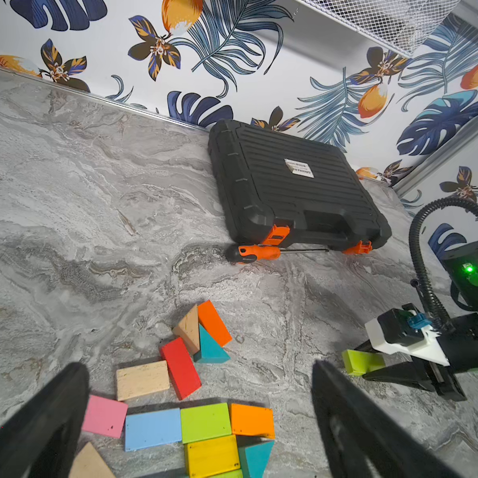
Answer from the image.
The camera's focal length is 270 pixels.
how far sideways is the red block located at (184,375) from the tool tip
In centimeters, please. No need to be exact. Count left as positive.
2
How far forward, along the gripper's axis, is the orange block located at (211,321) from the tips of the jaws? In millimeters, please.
217
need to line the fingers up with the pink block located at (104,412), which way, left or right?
left
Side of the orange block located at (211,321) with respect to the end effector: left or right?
right
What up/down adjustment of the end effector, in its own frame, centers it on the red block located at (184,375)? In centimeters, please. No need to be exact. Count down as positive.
21
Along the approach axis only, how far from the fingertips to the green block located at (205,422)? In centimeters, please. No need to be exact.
12
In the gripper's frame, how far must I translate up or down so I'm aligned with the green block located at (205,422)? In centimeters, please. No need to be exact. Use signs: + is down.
24
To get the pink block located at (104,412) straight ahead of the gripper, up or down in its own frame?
down
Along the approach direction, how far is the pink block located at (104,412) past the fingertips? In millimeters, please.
104
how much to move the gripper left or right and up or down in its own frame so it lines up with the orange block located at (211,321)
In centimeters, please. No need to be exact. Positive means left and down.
[-1, 19]
